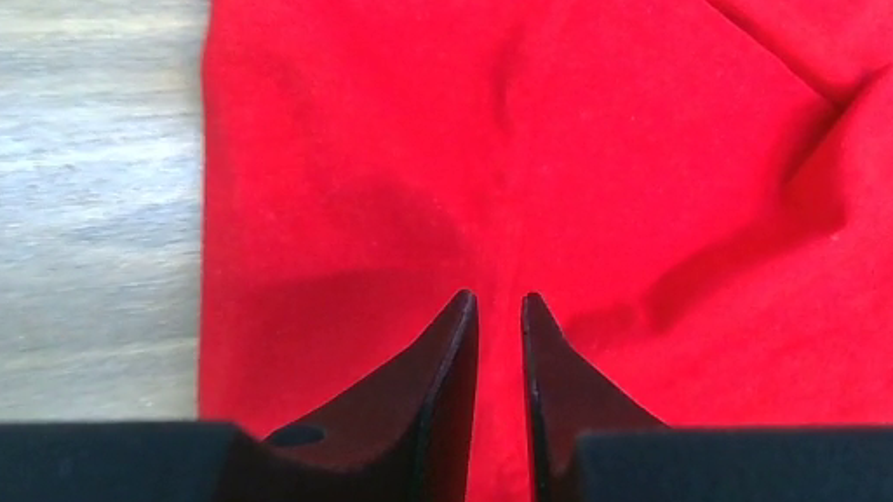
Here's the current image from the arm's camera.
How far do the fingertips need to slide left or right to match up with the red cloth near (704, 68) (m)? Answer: About 0.061 m right, I think.
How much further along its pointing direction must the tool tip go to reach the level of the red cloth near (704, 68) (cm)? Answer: That'd be 8.7 cm.
